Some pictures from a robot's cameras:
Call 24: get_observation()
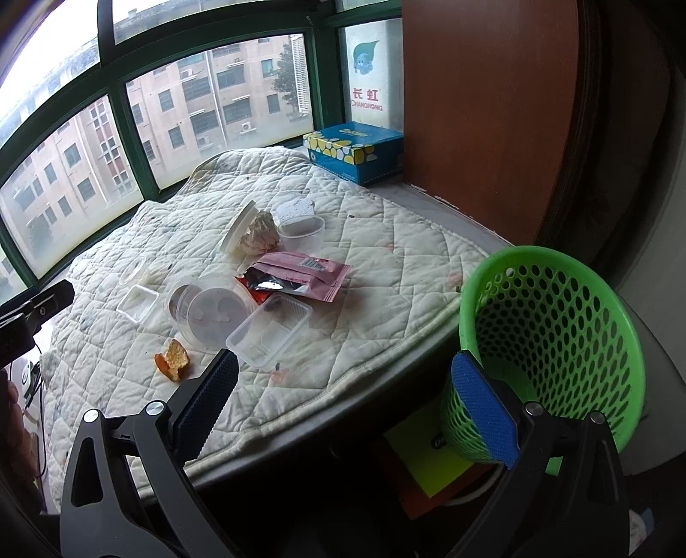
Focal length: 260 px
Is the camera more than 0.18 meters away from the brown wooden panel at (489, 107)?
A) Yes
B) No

A)

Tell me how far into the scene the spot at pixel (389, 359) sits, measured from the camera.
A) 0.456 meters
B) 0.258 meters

B)

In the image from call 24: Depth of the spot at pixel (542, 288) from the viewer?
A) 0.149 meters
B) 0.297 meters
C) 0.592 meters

B)

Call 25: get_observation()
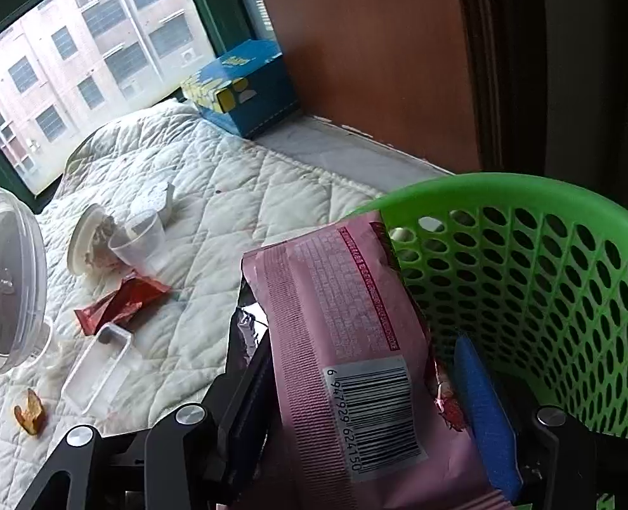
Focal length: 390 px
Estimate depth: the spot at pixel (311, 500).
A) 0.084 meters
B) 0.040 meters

A)

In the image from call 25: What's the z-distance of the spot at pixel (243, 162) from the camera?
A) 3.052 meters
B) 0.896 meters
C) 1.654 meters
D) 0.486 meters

D)

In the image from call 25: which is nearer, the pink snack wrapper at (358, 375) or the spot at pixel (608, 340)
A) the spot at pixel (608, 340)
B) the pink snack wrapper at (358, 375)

B)

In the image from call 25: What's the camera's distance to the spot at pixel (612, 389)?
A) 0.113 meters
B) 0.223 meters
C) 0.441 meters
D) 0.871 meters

B)

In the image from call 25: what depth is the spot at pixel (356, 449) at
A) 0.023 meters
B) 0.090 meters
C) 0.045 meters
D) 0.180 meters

B)

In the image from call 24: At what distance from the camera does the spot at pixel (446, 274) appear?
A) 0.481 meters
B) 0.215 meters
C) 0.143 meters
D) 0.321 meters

D)

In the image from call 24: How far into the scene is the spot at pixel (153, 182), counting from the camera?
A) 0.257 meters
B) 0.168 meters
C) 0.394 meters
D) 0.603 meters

D)

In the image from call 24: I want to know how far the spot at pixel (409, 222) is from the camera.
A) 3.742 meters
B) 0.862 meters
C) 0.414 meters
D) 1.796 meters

C)

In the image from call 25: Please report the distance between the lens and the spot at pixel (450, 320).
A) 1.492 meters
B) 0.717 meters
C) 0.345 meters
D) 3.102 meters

C)

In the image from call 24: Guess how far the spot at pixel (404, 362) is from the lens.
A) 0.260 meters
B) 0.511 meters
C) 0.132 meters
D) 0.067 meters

A)

